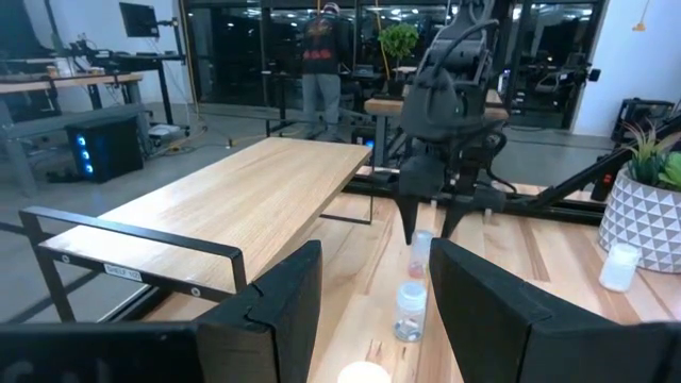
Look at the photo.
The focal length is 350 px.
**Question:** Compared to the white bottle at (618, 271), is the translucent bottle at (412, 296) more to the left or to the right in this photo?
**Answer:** left

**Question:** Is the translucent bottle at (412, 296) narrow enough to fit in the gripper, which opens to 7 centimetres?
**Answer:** yes

